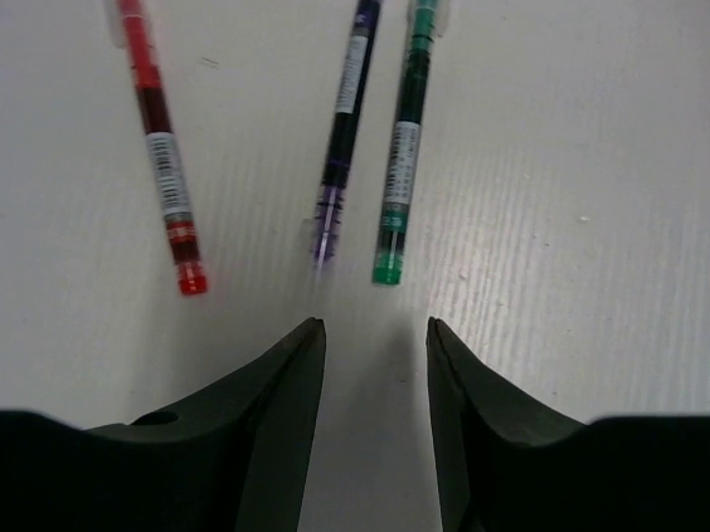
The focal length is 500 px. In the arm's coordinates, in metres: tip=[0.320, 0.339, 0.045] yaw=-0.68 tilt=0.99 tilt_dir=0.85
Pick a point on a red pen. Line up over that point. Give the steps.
Red pen: pixel (139, 49)
Going straight down, the gripper lands at: (373, 330)
Offset right in the image ≈ -0.087 m
Offset up in the image ≈ 0.101 m
Image right, in the arm's axes = (cos(yaw), sin(yaw)) = (cos(-0.68), sin(-0.68)) = (0.778, -0.629)
Image up, in the arm's axes = (-sin(yaw), cos(yaw)) = (0.629, 0.778)
Move = offset right * image right + offset up * image up = -0.087 * (0.778, -0.629) + 0.101 * (0.629, 0.778) = (-0.004, 0.133) m
Goal = tip + move = (0.320, 0.339) + (-0.004, 0.133) = (0.316, 0.472) m
Length of the move = sqrt((-0.004)^2 + 0.133^2) = 0.133 m
Already lined up (within 0.02 m)? 0.133 >= 0.02, so no
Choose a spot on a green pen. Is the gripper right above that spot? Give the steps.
Green pen: pixel (397, 199)
Going straight down, the gripper lands at: (373, 330)
Offset right in the image ≈ 0.009 m
Offset up in the image ≈ 0.047 m
Image right, in the arm's axes = (cos(yaw), sin(yaw)) = (cos(-0.68), sin(-0.68)) = (0.778, -0.629)
Image up, in the arm's axes = (-sin(yaw), cos(yaw)) = (0.629, 0.778)
Move = offset right * image right + offset up * image up = 0.009 * (0.778, -0.629) + 0.047 * (0.629, 0.778) = (0.037, 0.031) m
Goal = tip + move = (0.320, 0.339) + (0.037, 0.031) = (0.357, 0.370) m
Length of the move = sqrt(0.037^2 + 0.031^2) = 0.048 m
Lined up (within 0.02 m)? 0.048 >= 0.02, so no
